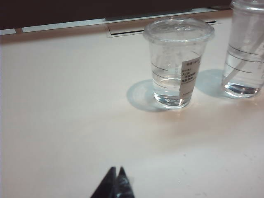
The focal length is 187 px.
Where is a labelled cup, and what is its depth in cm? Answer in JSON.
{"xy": [177, 62], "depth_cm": 25.2}
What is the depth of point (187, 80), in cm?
27.4
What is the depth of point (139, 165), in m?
0.233
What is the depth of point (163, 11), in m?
0.731
